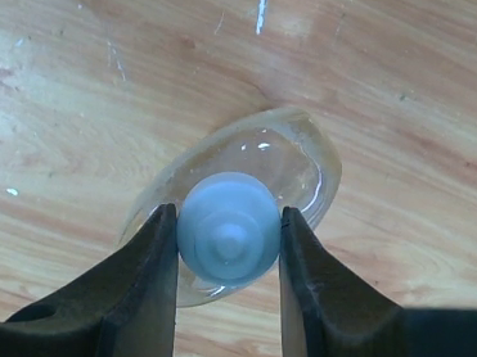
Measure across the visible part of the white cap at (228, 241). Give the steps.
Physical span ~ 3.2 cm
Edge pixels: (228, 172), (228, 285)
Span in the image = 285 - 172 = 113 px
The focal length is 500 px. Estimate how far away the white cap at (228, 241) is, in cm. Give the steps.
Depth = focal length * physical span / span in the image = 500 * 3.2 / 113 = 14.2 cm
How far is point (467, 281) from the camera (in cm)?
37.5
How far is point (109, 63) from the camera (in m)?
0.293
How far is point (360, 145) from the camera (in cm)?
33.1
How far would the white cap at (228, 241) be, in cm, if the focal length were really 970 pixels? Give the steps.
Depth = focal length * physical span / span in the image = 970 * 3.2 / 113 = 27.5 cm
